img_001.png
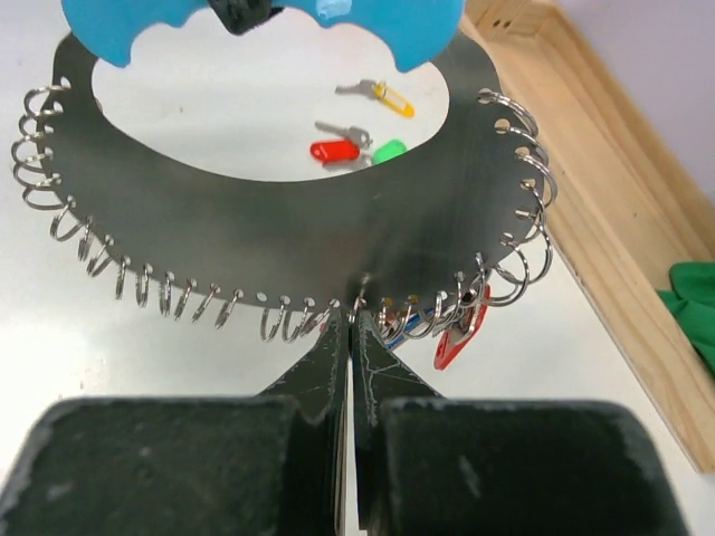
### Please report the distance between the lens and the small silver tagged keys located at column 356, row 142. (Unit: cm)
Roughly 39.9cm from the viewpoint.

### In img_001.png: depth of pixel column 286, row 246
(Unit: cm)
I'd estimate 15.8cm.

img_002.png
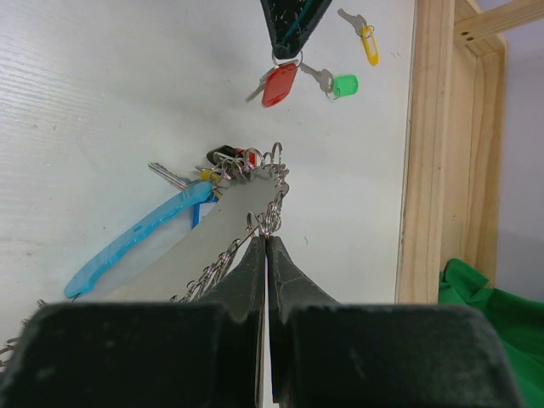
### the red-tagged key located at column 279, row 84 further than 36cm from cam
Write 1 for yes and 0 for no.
0

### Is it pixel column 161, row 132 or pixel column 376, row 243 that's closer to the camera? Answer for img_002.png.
Pixel column 161, row 132.

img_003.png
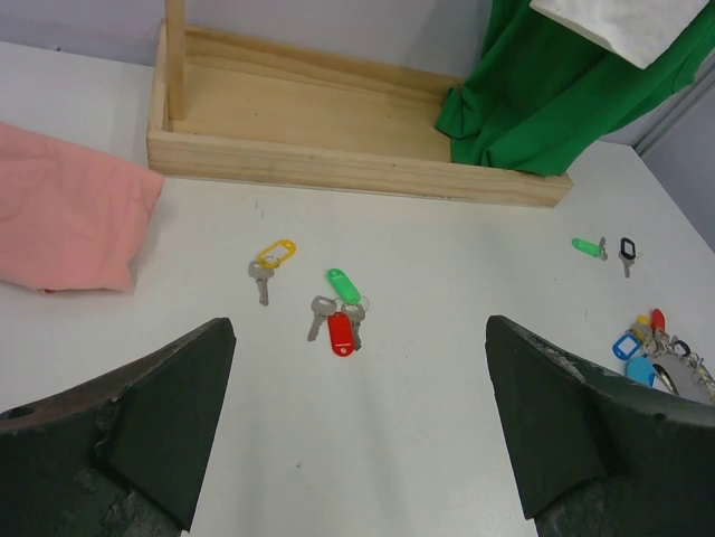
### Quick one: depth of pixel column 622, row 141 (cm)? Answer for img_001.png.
Maybe 57.5cm.

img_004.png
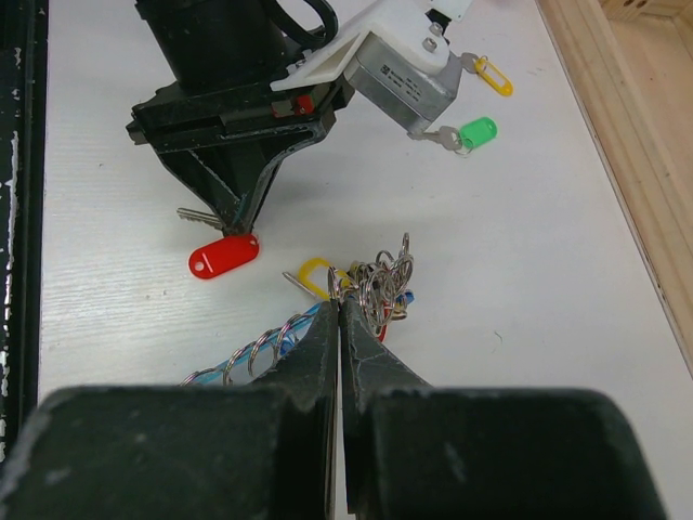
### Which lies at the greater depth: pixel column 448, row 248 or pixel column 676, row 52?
Pixel column 676, row 52 is farther.

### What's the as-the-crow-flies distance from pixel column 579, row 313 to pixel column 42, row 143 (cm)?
~42.8cm

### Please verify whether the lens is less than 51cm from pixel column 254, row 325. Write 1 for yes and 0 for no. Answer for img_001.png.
1

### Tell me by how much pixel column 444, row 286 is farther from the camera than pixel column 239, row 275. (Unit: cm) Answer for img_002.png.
My estimate is 36.3cm.

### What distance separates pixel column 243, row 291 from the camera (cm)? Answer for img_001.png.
Roughly 15.9cm from the viewpoint.

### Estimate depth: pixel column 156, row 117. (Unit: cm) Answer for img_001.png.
It's 32.9cm away.

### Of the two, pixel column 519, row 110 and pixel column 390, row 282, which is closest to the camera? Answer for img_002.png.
Pixel column 390, row 282 sits closer.

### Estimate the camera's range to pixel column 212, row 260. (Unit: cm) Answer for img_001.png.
Estimated at 16.0cm.

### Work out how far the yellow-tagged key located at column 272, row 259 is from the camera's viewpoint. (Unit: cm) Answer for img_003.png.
It's about 45.8cm away.

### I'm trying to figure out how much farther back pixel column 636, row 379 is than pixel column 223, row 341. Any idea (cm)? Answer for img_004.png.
Pixel column 636, row 379 is 8.1cm farther back.

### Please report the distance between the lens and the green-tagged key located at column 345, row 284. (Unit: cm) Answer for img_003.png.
Approximately 46.4cm.

